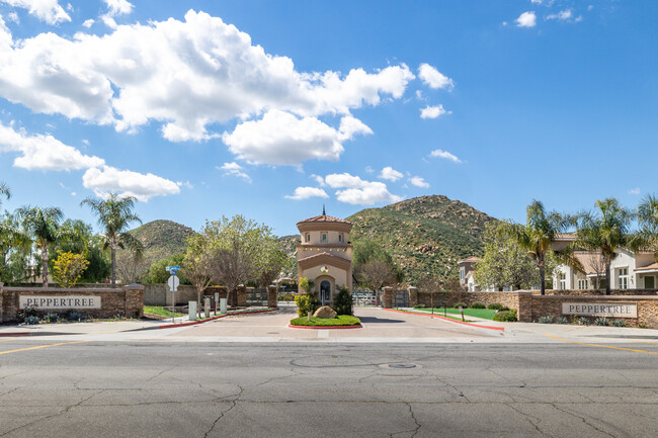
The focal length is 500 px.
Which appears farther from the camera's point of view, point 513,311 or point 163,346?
point 513,311

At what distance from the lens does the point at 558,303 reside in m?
26.1

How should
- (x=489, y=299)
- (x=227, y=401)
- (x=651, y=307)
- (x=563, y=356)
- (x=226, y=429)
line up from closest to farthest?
(x=226, y=429) < (x=227, y=401) < (x=563, y=356) < (x=651, y=307) < (x=489, y=299)

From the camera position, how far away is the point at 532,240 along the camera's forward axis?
28625mm

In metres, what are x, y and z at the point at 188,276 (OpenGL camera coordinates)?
(-12.60, -5.19, -44.88)

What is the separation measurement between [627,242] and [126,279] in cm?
5744

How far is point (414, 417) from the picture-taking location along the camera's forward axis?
7590 mm

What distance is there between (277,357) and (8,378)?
20.8 feet

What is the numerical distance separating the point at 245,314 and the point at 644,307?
25346 mm

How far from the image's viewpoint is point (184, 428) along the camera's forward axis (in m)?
6.94

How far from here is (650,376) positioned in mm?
11078

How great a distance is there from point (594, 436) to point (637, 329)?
2014 centimetres

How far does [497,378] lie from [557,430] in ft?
12.5

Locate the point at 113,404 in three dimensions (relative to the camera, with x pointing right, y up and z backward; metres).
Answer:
(-3.57, -3.08, -8.29)

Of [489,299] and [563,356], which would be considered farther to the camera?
[489,299]

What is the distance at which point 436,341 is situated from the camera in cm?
1880

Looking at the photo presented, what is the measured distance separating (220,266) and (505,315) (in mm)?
22799

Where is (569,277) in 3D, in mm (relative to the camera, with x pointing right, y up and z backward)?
(23041, -5627, -47844)

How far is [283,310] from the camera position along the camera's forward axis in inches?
1709

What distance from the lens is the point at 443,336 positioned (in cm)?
2080

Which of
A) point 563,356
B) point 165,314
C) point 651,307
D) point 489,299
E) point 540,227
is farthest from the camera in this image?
point 489,299

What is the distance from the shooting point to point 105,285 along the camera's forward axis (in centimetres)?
4334

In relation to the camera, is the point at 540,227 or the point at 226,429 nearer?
the point at 226,429
